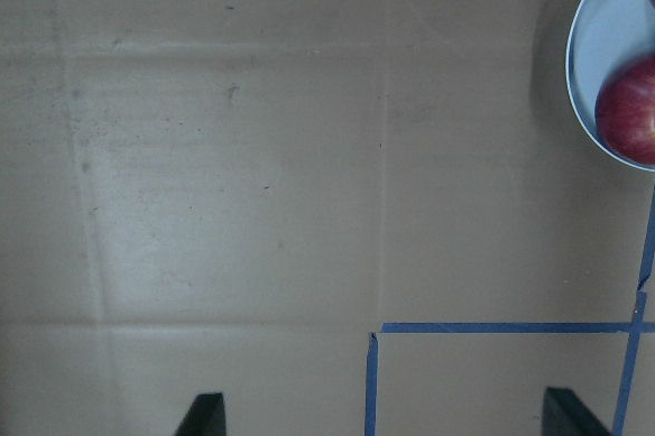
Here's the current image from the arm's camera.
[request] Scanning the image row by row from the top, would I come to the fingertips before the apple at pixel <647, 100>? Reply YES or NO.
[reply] NO
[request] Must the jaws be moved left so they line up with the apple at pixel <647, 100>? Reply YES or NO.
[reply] NO
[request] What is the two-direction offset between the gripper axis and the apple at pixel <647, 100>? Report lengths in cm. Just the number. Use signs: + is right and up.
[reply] [19.2, 11.8]
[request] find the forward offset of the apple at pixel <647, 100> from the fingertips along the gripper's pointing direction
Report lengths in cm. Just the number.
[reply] 19.7
